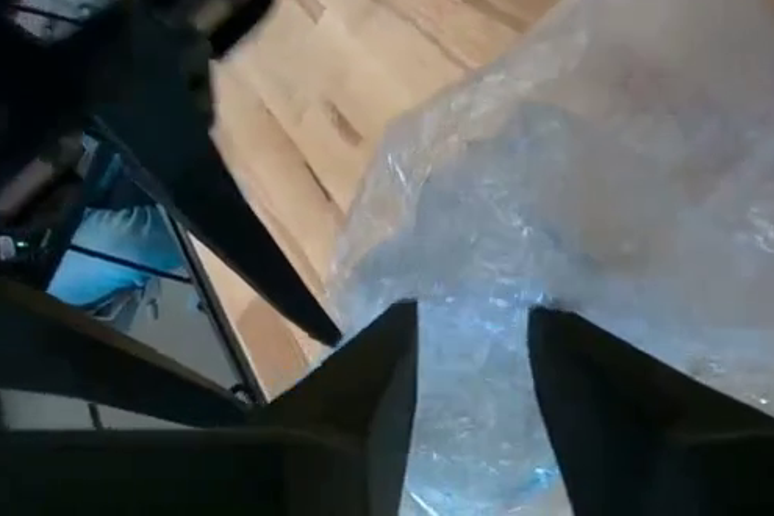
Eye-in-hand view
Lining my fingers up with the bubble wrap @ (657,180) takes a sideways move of 3.6 in to the right.
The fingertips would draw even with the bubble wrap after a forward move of 4.9 in.
